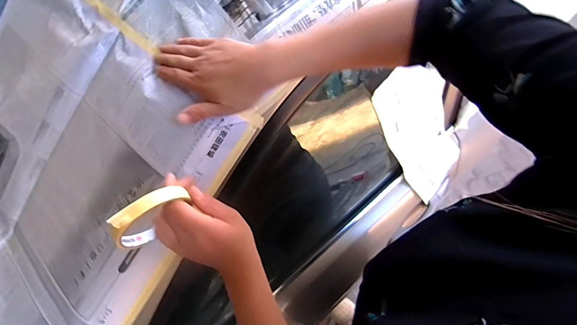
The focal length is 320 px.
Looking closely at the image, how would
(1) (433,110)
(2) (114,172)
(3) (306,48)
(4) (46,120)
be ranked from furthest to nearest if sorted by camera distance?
(1) (433,110), (4) (46,120), (2) (114,172), (3) (306,48)

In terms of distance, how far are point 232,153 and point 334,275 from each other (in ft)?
1.97

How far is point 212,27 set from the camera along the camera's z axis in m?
0.44

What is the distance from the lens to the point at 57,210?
47.9 cm

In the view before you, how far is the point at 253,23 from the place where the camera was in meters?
0.41

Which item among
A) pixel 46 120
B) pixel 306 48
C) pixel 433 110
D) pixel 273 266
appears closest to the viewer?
pixel 306 48

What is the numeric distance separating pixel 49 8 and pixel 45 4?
0.01 meters

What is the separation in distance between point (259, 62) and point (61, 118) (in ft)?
1.12

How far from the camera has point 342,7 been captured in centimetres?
43.3

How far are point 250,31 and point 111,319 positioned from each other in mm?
443

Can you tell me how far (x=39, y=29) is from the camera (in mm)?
513

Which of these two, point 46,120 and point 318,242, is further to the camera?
point 318,242

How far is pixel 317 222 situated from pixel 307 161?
176mm

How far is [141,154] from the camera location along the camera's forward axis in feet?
1.41

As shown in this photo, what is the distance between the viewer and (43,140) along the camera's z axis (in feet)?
1.63

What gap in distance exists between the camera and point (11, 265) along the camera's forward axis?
507 mm

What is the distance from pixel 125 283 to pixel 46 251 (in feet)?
0.49

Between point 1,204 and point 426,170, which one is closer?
point 1,204

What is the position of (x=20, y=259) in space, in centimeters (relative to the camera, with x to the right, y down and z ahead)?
(-42.0, 15.1, 50.5)

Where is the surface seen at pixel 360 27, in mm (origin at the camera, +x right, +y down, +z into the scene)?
(76, -142, 336)

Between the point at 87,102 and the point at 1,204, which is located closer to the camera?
the point at 87,102

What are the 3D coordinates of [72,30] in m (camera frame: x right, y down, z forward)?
(-0.327, -0.199, 0.487)

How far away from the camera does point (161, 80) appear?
0.43 m
